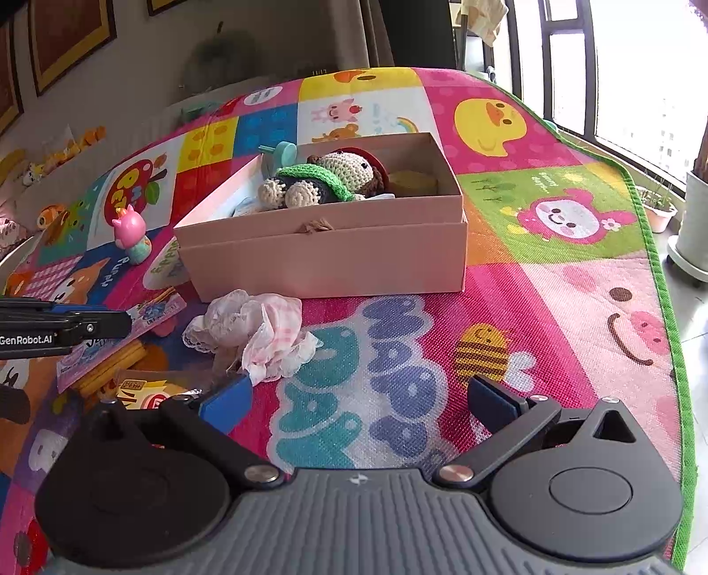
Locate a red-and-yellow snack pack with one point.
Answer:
(146, 394)

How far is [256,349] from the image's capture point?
0.17m

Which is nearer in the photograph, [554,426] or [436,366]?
[554,426]

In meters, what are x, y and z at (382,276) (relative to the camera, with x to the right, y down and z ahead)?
(0.016, -0.014, 0.213)

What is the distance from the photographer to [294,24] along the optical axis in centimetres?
96.6

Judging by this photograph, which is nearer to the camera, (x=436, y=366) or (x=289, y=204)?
(x=436, y=366)

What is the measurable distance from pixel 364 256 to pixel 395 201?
1.60 inches

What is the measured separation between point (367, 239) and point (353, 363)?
2.91 inches

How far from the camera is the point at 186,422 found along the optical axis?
0.237 feet

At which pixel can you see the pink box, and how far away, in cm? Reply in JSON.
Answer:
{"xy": [332, 261], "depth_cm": 20.9}

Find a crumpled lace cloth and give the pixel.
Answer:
[257, 327]

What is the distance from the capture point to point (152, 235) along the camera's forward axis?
39.5 centimetres

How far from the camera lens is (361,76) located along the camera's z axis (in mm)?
477

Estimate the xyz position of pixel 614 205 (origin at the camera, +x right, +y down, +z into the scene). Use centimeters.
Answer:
(28.8, -10.4, 27.7)

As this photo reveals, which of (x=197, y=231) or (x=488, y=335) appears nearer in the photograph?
(x=488, y=335)

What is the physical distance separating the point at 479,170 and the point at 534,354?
30.0 centimetres

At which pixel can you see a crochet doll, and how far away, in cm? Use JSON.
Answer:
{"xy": [319, 177], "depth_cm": 22.5}

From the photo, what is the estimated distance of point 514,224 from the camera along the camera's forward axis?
28.8cm

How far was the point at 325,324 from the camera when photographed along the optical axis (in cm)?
21.0

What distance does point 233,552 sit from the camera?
0.04m

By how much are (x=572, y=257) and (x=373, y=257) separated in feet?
0.58
